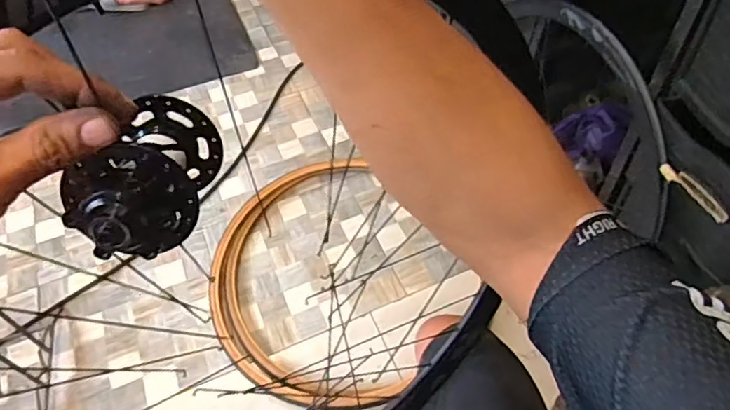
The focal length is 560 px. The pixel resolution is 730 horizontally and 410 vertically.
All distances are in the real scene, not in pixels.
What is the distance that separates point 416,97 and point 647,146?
79.2cm

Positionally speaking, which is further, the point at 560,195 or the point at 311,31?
the point at 560,195

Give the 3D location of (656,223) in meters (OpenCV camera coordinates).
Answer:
(0.493, 0.031, 0.927)

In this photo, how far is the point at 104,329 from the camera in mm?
1337

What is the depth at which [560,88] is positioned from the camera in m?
1.367

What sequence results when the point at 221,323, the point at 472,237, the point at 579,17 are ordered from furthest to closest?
the point at 221,323, the point at 579,17, the point at 472,237

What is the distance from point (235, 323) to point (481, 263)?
3.575 feet

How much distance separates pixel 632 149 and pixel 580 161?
29.8 cm

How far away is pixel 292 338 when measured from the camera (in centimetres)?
127.9

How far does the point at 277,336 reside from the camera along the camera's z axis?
128.3 centimetres

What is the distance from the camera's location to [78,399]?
1209mm

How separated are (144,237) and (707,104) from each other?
2.719 feet

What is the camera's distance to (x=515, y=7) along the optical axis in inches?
44.33

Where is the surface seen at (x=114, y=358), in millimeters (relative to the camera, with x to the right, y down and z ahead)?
(-561, 341, 1306)

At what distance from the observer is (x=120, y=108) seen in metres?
0.266

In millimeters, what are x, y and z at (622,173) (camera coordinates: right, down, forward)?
(481, -60, 1019)

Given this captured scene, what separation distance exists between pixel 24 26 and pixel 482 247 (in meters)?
0.270

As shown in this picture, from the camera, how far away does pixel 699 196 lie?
81.2 cm

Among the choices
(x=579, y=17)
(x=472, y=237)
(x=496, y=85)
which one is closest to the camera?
(x=496, y=85)

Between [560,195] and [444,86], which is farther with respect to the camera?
[560,195]

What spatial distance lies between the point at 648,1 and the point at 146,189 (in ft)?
2.757

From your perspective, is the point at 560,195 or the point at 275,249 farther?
the point at 275,249

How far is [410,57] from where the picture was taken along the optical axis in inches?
8.88
